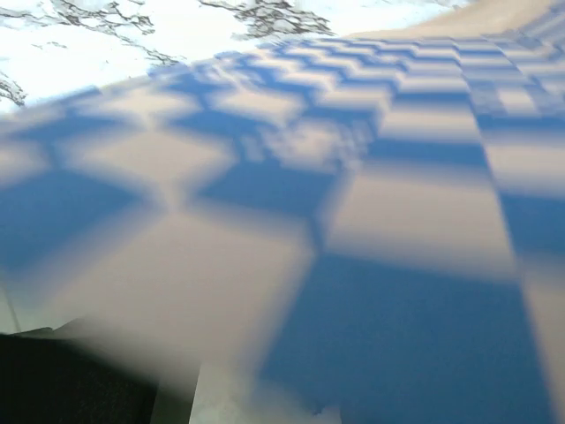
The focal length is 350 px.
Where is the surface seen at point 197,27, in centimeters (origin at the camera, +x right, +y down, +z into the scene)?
(-5.8, -12.4, 22.6)

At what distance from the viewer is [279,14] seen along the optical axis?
9.32 inches

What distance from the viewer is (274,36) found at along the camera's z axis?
0.238m

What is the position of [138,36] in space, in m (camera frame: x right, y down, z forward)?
(-0.094, -0.115, 0.219)

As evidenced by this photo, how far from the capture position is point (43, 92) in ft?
0.694

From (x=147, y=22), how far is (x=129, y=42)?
0.058 ft

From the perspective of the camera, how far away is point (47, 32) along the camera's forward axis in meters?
0.208

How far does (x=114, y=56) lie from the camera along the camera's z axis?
0.218 m

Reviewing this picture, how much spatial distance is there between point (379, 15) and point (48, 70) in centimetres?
22.6

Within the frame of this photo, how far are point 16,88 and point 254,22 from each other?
155 millimetres

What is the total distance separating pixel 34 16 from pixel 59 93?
0.045 metres

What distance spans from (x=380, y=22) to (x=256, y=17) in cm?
9.2

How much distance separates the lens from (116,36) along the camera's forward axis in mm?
216

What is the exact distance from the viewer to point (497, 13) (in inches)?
10.39

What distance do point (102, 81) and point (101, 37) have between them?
0.027 m

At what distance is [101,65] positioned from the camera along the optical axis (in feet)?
0.711

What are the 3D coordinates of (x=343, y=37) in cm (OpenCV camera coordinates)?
(4.2, -12.9, 24.8)

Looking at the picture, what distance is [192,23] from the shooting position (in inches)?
8.87
